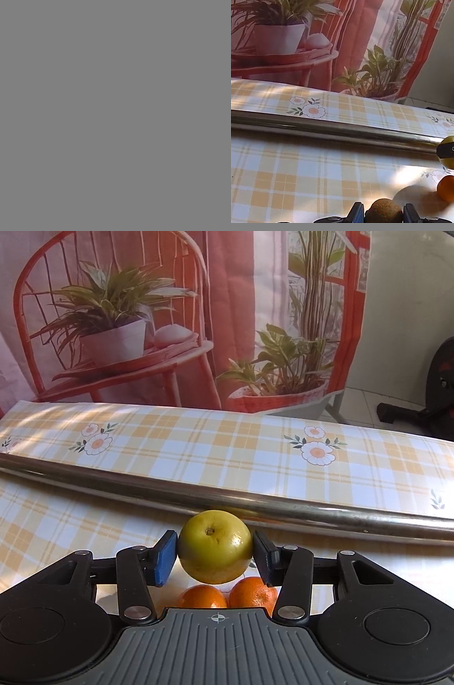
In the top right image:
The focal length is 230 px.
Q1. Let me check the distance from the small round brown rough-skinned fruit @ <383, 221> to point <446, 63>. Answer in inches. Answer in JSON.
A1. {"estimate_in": 57.9}

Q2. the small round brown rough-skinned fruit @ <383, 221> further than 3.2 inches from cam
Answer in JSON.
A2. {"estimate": true}

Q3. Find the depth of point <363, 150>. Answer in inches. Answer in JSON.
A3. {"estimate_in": 13.2}

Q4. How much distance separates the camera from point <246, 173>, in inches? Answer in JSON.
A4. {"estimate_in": 10.3}

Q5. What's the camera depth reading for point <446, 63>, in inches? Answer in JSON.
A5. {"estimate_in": 55.0}

